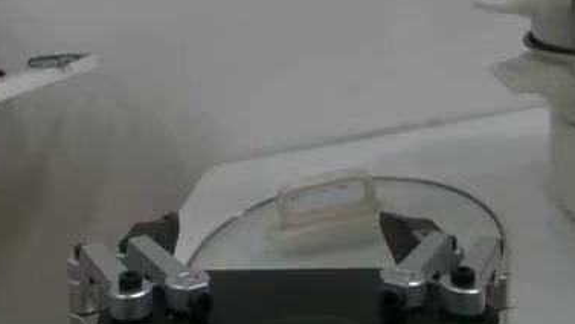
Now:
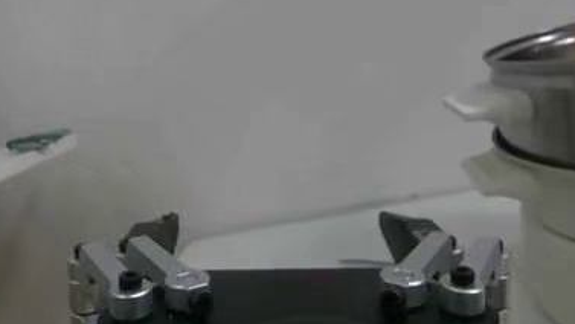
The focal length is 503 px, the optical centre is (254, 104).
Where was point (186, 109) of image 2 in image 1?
[205, 33]
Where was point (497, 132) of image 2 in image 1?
[531, 36]
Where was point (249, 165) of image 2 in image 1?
[268, 90]
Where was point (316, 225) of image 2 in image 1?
[336, 148]
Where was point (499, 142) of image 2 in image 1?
[532, 44]
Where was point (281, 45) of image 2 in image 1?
out of view
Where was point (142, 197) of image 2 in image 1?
[162, 123]
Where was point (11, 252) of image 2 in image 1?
[35, 178]
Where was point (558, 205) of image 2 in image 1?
out of view
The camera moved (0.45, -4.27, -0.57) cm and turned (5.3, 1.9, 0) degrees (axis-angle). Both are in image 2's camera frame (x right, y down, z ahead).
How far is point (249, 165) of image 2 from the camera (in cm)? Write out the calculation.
In image 1: (268, 90)
Lens distortion: small
Without the rotation = (268, 90) rotated by (-5.3, -1.9, 0) degrees = (251, 137)
Disparity in y = 137 − 165 = -28 px
Pixels from centre = 137 − 104 = 33 px
Depth = (focal length × move down − pixels from centre × move ahead) ÷ disparity = (503 × (-4.27) − 33 × (-0.57)) ÷ (-28) = (-2147.81 − (-18.81)) ÷ (-28) = -2129 ÷ (-28) = 76.0 cm
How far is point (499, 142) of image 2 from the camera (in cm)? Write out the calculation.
In image 1: (532, 44)
Lens distortion: small
Without the rotation = (532, 44) rotated by (-5.3, -1.9, 0) degrees = (509, 91)
Disparity in y = 91 − 142 = -51 px
Pixels from centre = 91 − 104 = -13 px
Depth = (focal length × move down − pixels from centre × move ahead) ÷ disparity = (503 × (-4.27) − (-13) × (-0.57)) ÷ (-51) = (-2147.81 − 7.41) ÷ (-51) = -2155.22 ÷ (-51) = 42.3 cm
